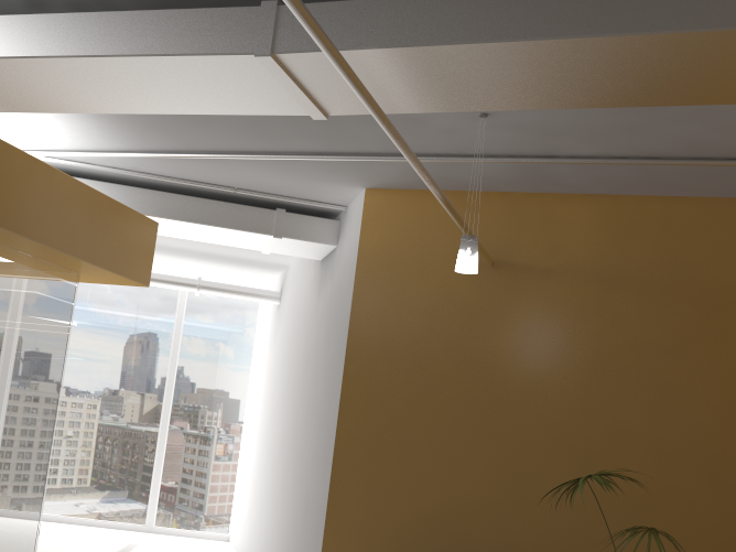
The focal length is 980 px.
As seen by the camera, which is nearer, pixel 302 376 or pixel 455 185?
pixel 455 185

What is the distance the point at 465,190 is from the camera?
9.69m

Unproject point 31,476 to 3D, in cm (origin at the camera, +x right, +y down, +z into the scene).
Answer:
(-325, 194, 918)

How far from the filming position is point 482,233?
31.4 feet

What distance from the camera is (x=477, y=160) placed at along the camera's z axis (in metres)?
8.57

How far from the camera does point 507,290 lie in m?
9.39

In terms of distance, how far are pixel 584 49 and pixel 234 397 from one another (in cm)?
1308

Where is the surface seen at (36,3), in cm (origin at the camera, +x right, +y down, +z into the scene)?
(-219, -180, 642)

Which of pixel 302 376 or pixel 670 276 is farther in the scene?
pixel 302 376

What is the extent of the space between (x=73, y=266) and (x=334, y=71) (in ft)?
15.1

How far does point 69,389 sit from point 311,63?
40.9 feet

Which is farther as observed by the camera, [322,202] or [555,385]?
[322,202]

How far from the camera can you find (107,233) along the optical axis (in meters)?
9.37

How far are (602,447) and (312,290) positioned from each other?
4.63 meters

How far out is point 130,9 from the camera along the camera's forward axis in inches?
250

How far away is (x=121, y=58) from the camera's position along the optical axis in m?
5.93

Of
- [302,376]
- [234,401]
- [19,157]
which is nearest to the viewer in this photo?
[19,157]

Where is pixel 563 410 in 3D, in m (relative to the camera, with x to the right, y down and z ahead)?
(1.78, 1.23, 9.02)

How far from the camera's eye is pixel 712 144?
7.73 m

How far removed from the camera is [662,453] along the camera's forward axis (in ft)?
28.6

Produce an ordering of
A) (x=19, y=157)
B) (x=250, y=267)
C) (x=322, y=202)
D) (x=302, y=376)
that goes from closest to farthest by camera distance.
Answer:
(x=19, y=157)
(x=322, y=202)
(x=302, y=376)
(x=250, y=267)

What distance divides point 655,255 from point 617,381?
1202mm

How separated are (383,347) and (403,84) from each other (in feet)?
13.6
